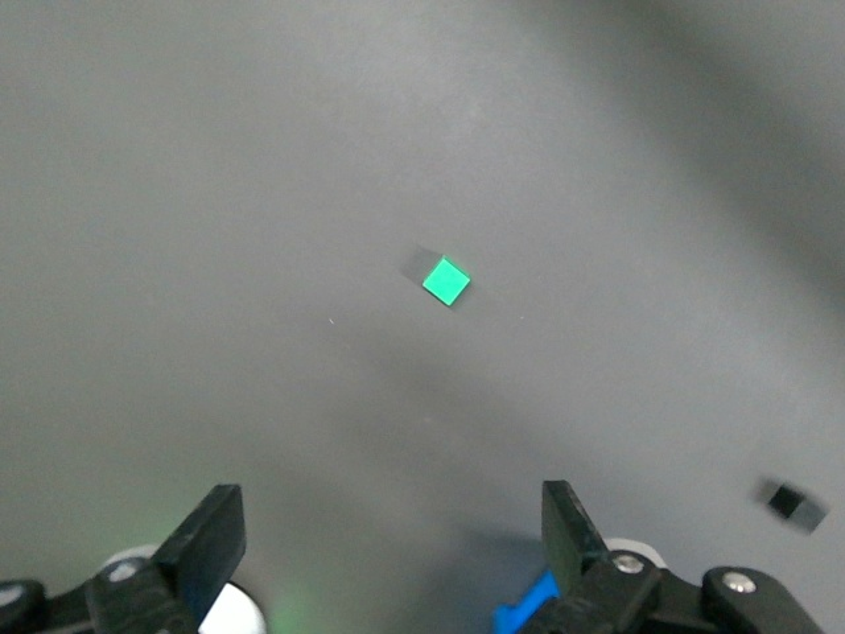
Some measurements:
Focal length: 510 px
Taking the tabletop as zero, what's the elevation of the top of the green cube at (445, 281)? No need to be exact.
About 3 cm

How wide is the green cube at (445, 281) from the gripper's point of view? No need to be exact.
About 4 cm

